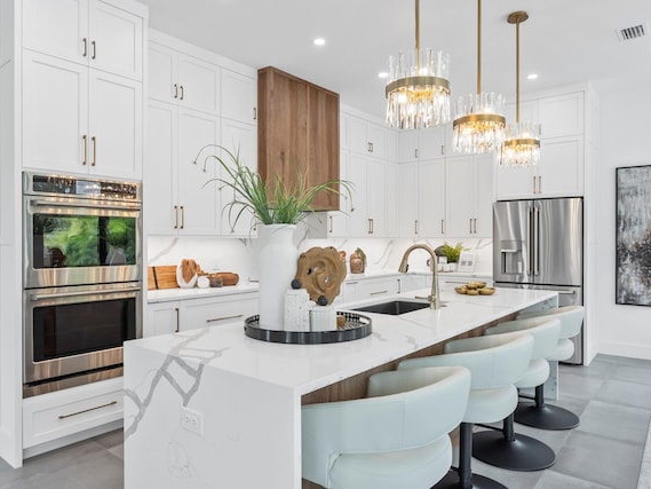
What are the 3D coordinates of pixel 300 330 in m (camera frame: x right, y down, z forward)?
(-0.10, 0.36, 2.01)

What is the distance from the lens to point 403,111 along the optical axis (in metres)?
2.49

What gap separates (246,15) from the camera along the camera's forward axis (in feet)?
11.7

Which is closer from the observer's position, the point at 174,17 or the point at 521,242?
the point at 174,17

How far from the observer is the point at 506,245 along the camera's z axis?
17.7ft

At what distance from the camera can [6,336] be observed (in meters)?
2.89

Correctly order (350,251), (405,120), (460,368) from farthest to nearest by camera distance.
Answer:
(350,251) → (405,120) → (460,368)

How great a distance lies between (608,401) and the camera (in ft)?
12.7

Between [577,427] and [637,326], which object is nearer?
[577,427]

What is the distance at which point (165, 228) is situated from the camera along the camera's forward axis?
3.91 m

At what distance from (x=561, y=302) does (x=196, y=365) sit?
446cm

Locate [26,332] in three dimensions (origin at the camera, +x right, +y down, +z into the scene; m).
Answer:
(-1.75, 0.52, 2.83)

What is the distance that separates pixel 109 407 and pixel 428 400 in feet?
8.35

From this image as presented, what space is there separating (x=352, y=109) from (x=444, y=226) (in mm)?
1910

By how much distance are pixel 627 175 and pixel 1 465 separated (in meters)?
6.10

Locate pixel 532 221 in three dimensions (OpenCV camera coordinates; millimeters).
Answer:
(2233, -247, 5221)

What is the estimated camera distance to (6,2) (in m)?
2.89

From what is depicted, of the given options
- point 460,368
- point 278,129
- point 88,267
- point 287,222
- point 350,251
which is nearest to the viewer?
point 460,368

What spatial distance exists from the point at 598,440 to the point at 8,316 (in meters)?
3.75

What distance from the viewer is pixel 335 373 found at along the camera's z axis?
5.04ft

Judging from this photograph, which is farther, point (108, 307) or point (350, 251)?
point (350, 251)

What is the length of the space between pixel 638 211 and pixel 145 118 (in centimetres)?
502

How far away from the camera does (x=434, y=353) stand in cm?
269
